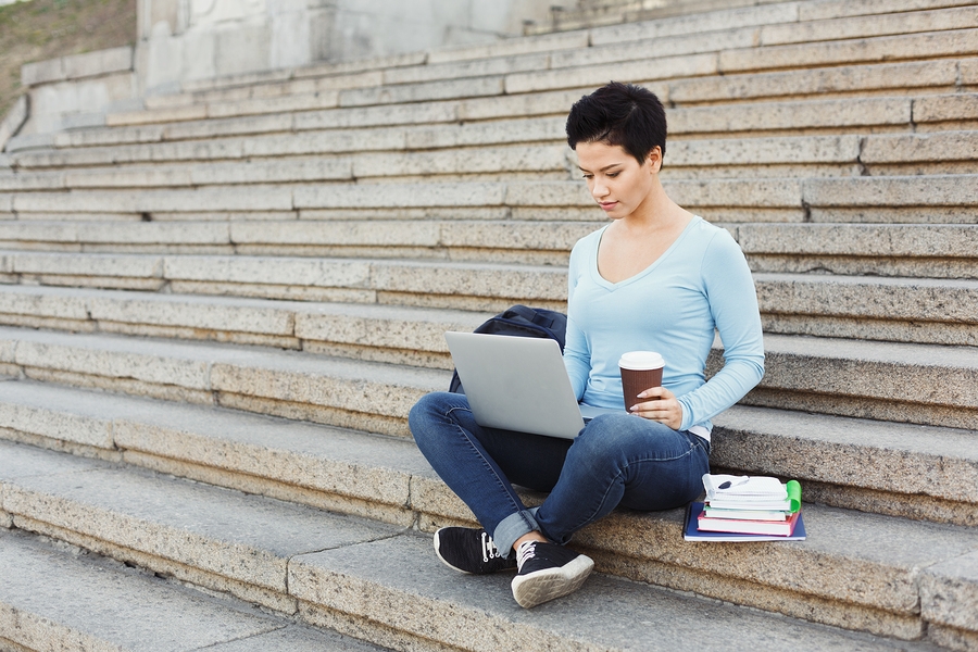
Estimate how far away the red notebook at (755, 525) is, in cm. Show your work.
Edges: (697, 524), (796, 523)
True size ≈ 24.8 cm
Size in the image = √((796 - 697)² + (524 - 523)²) = 99 px
Focal length ≈ 940 px
Distance from the camera = focal length · true size / size in the image = 940 · 24.8 / 99 = 235.5 cm
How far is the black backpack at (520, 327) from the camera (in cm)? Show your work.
Edges: (453, 373), (567, 323)
True size ≈ 39.4 cm
Size in the image = √((567 - 453)² + (373 - 323)²) = 124 px
Distance from the camera = focal length · true size / size in the image = 940 · 39.4 / 124 = 298.7 cm
